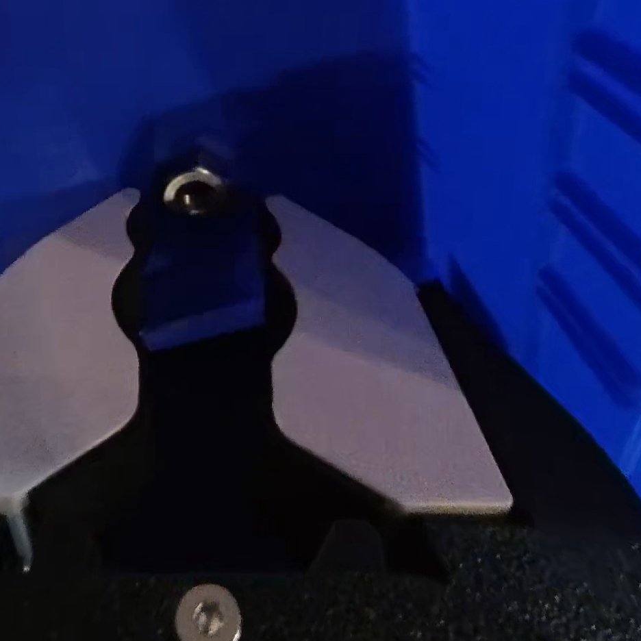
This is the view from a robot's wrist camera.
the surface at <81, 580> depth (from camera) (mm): 52
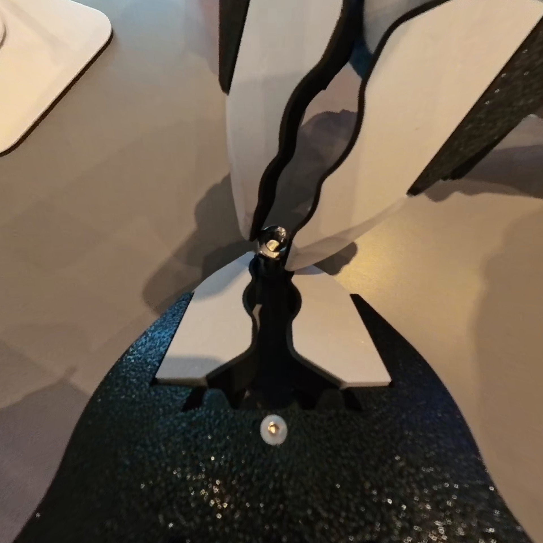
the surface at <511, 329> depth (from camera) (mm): 140
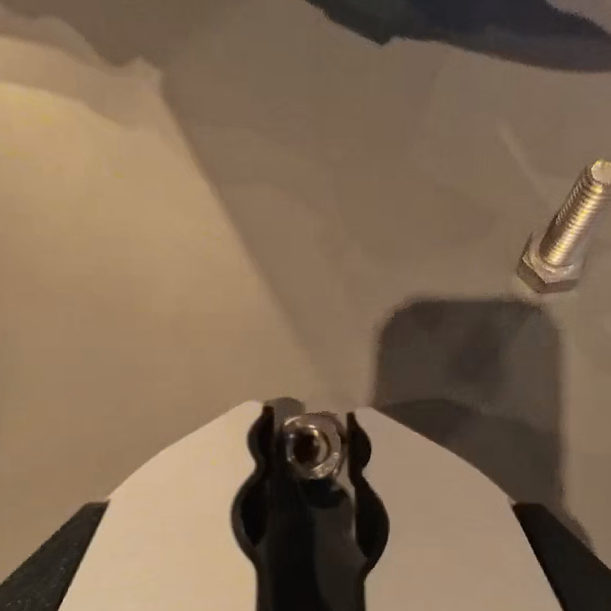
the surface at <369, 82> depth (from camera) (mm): 197
